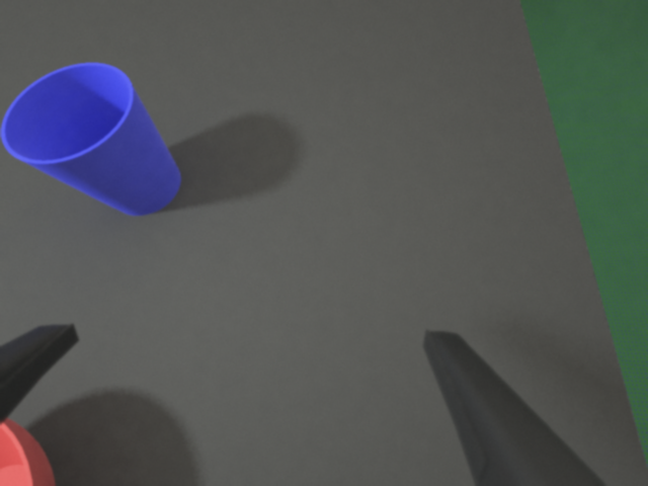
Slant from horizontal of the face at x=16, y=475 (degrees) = 0
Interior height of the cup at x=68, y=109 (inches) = 2.6
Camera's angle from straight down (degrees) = 23
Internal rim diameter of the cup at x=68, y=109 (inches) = 2.5
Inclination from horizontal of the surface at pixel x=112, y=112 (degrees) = 83
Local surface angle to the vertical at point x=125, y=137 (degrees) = 6
